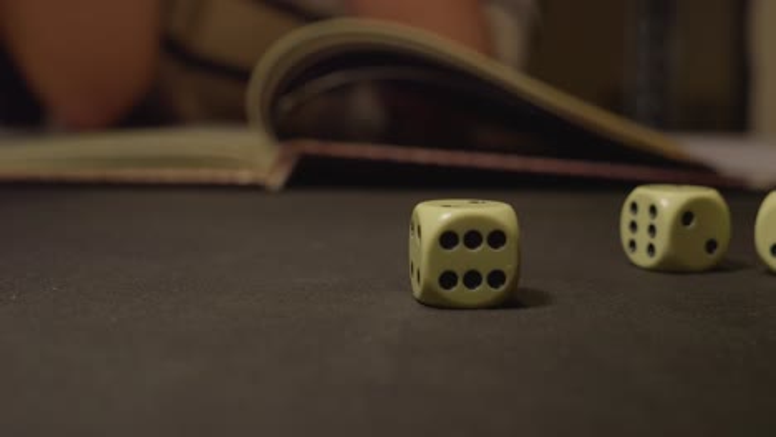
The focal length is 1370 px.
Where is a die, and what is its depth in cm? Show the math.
Location: (465, 254)
Opposite edges: (410, 250), (519, 255)
Apparent size = √((519 - 410)² + (255 - 250)²) = 109 px
True size ≈ 1.8 cm
Distance from the camera = focal length × true size / apparent size = 1370 × 1.8 / 109 = 22.6 cm
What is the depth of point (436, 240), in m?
0.219
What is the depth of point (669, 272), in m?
0.248
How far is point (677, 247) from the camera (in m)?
0.245
